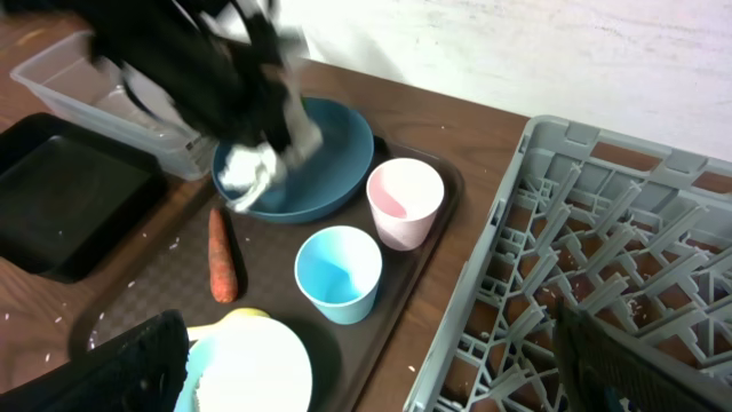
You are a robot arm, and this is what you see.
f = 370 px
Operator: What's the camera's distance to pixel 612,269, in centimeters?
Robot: about 38.3 cm
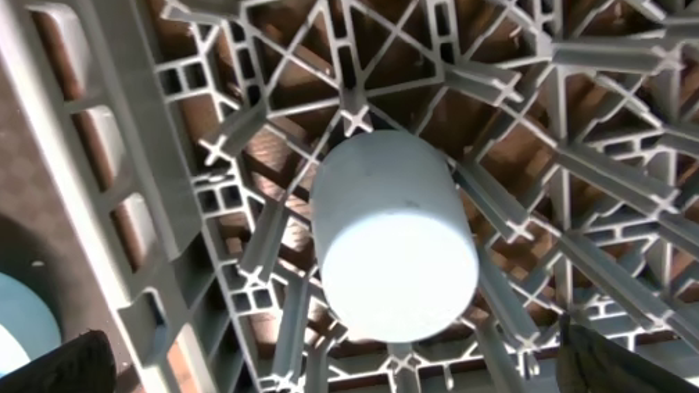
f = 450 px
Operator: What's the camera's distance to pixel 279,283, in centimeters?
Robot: about 27.7 cm
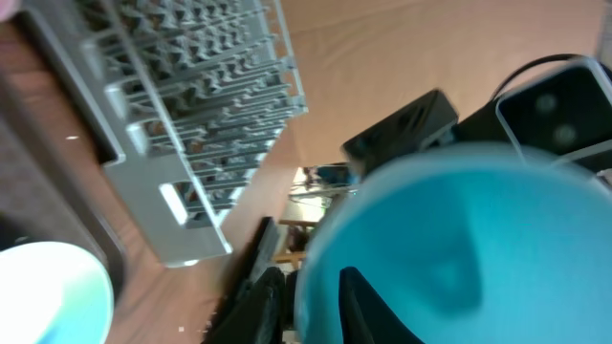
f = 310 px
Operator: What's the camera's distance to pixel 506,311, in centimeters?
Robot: about 10.8 cm
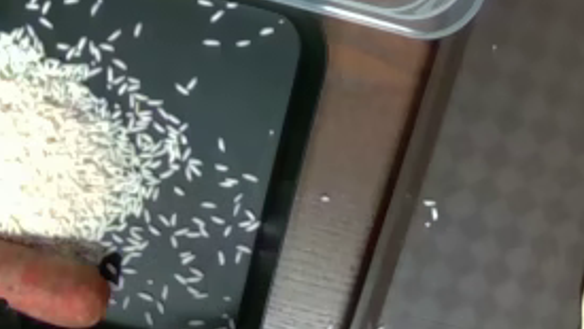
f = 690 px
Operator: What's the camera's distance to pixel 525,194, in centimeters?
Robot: about 31.7 cm
